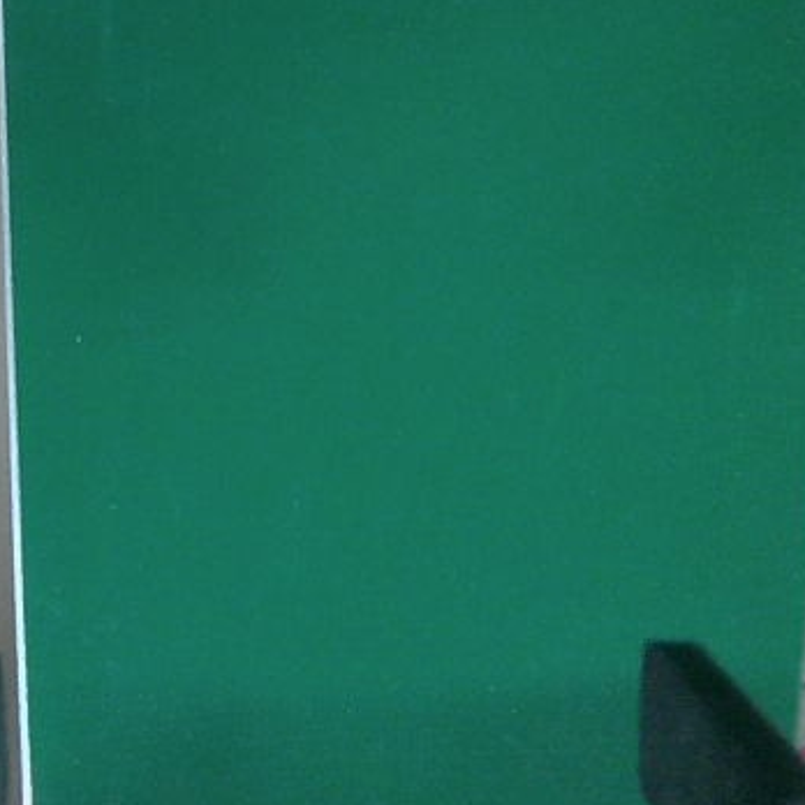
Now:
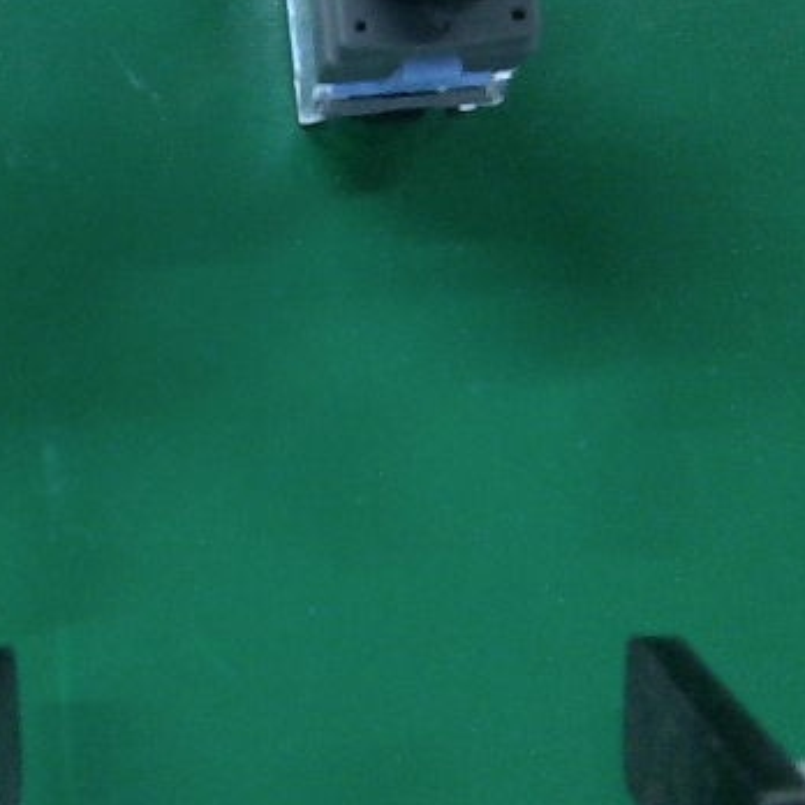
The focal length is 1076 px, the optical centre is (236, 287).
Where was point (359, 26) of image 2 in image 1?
moved
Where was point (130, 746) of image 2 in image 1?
[173, 675]
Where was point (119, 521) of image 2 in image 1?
[174, 502]
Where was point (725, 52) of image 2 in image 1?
[748, 124]
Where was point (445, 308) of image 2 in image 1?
[468, 339]
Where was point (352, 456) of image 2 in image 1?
[375, 459]
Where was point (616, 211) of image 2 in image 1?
[628, 263]
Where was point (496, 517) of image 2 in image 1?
[490, 513]
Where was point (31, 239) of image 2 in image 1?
[110, 260]
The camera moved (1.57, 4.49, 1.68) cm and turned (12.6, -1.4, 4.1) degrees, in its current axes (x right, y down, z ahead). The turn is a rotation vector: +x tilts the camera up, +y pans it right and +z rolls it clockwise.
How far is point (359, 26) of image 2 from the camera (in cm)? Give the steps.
In image 1: it moved, so can't triangulate
Estimated depth ≈ 14.3 cm
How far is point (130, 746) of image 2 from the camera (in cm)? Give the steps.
In image 1: (173, 675)
Lens distortion: small
With the camera's turn undone = (173, 675) rotated by (-12.6, 1.4, -4.1) degrees = (234, 973)
Disparity in y = 973 - 746 = 227 px
Pixels from centre = 973 - 287 = 686 px
Depth = (focal length * move down - pixels from centre * move ahead) / disparity = (1076 * 4.49 - 686 * 1.68) / 227 = (4831.24 - 1152.48) / 227 = 3678.76 / 227 = 16.2 cm
